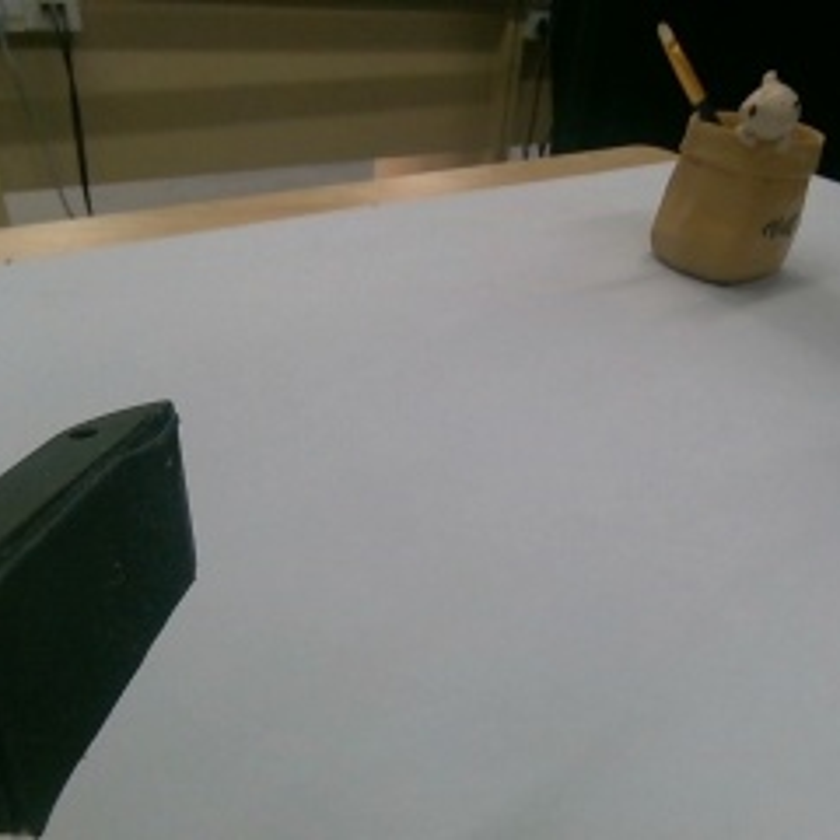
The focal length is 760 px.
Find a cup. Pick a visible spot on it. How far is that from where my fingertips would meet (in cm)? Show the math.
Where the fingertips would meet: at (550, 470), depth ≈ 11.4 cm
Cup: at (736, 208), depth ≈ 39.6 cm
Ahead = object depth - fingertip depth = 39.6 - 11.4 = 28.2 cm
Right of the fingertips ≈ 12.1 cm
Down from the fingertips ≈ -11.8 cm
Total distance = √(ahead² + right² + down²) = √(28.2² + 12.1² + (-11.8)²) = 32.9 cm
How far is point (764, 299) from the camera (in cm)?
40.8
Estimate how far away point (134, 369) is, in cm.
28.4
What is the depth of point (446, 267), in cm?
39.9
